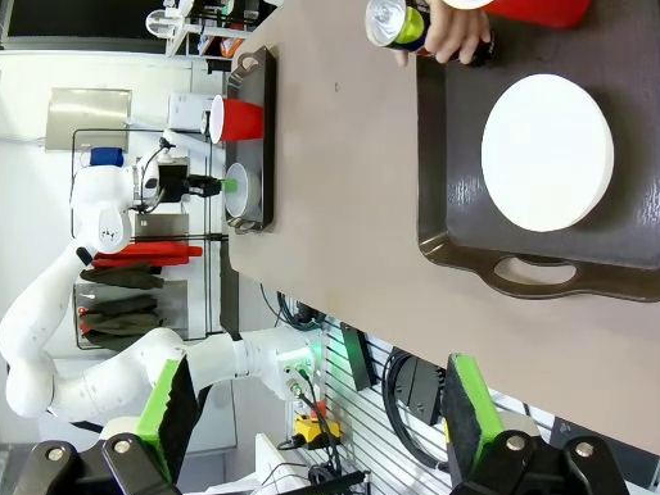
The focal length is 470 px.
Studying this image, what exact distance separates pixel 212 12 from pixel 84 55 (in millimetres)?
1252

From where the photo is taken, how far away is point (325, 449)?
1039 mm

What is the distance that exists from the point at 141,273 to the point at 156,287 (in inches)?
6.35

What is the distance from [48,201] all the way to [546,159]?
12.635 feet

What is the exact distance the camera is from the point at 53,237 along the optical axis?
10.891ft

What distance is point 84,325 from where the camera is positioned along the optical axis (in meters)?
3.379

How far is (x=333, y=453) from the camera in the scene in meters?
1.007

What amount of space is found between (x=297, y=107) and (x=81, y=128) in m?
3.254

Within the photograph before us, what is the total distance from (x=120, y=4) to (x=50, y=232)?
2.078 m

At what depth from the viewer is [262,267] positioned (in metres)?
1.070

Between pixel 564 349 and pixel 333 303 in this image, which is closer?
pixel 564 349

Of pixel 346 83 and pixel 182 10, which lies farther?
pixel 182 10

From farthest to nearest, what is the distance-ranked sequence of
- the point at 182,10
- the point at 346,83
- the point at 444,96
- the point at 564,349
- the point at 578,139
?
the point at 182,10 → the point at 346,83 → the point at 444,96 → the point at 564,349 → the point at 578,139

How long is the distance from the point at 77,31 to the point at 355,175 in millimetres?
3864

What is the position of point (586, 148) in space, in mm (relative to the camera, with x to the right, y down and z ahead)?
(166, -63, 267)

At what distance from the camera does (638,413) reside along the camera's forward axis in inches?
11.30

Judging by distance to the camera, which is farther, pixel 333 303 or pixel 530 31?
pixel 333 303

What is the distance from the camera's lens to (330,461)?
3.323 ft

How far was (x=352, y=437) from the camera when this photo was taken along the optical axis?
0.963 meters

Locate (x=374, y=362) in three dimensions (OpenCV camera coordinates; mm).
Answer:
(87, 221, 884)

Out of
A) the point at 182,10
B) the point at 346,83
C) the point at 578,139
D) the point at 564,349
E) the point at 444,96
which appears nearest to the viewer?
the point at 578,139

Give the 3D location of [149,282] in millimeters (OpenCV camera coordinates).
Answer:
(-1433, 286, 3536)

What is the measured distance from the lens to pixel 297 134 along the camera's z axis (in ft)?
2.740
